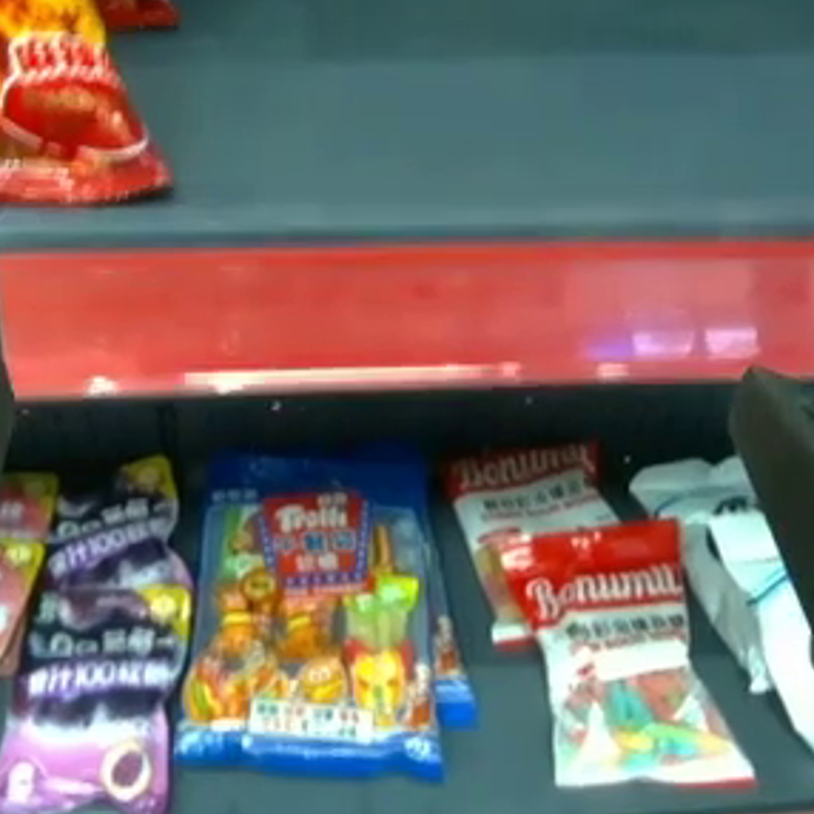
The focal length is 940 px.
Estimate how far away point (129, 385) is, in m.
0.238
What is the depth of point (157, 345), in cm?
23.5
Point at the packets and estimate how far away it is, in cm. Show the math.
Position in the image: (311, 616)
Opposite edges: (198, 605), (436, 621)
Apparent size = √((436 − 198)² + (621 − 605)²) = 239 px
Physical size ≈ 13.4 cm
Distance = focal length × physical size ÷ apparent size = 940 × 13.4 ÷ 239 = 52.7 cm
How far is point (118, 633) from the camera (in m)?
0.535
